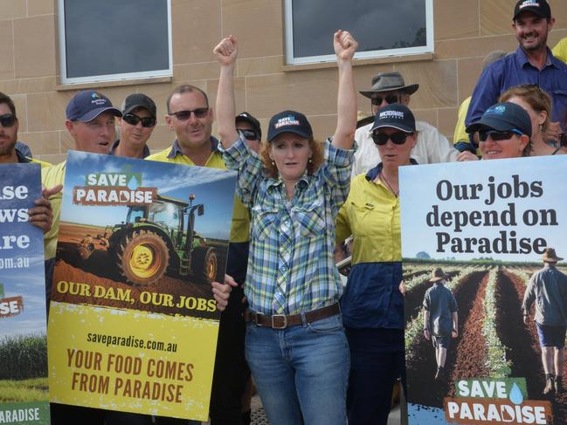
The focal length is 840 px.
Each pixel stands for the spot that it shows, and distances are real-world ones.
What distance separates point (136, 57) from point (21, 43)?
1271 millimetres

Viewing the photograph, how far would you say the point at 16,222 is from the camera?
3.95 metres

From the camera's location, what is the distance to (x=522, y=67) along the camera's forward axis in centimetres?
517

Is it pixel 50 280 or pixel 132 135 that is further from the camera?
pixel 132 135

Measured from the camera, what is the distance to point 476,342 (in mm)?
3645

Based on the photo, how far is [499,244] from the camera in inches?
143

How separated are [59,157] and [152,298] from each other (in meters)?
5.12

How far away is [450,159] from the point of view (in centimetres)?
533

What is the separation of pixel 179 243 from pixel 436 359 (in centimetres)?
133

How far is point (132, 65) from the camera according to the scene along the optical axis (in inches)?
342

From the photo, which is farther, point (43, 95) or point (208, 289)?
point (43, 95)

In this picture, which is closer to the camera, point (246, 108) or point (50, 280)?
point (50, 280)

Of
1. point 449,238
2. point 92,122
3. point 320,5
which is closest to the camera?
point 449,238

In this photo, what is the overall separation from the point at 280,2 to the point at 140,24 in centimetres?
170

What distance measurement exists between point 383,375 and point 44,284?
68.1 inches

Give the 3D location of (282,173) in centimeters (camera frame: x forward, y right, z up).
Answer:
(402, 0, 19)

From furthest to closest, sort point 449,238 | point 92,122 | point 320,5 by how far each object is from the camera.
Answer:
point 320,5, point 92,122, point 449,238

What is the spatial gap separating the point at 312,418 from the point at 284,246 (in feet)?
2.64

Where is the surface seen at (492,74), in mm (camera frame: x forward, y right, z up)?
(5195, 1299, 859)

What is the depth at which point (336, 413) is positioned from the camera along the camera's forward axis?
3.85m

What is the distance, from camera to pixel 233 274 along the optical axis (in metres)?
4.46

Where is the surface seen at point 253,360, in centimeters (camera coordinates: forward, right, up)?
(398, -14, -71)

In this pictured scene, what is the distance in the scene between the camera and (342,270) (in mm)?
5441
